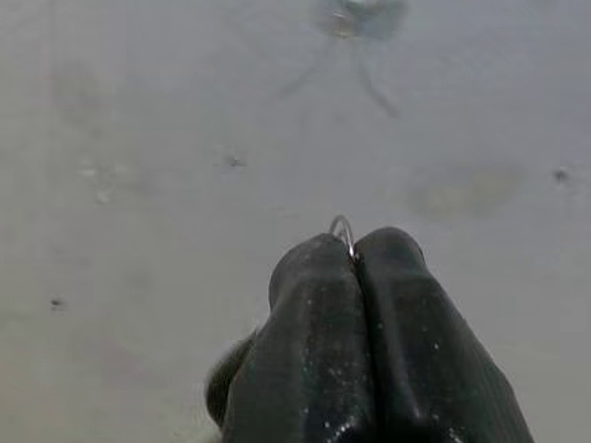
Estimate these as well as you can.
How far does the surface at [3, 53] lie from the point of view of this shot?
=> 0.519m
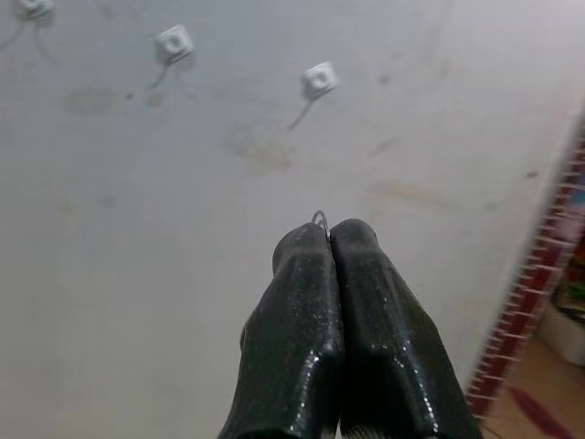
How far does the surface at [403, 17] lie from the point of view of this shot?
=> 0.556m
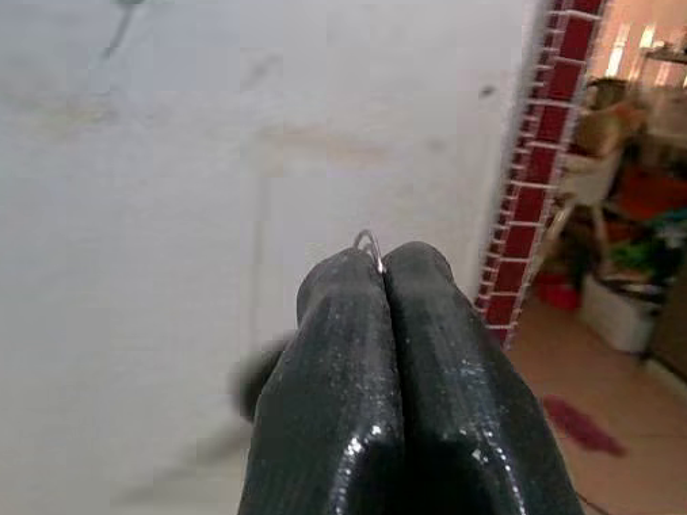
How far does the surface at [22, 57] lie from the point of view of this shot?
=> 0.502m
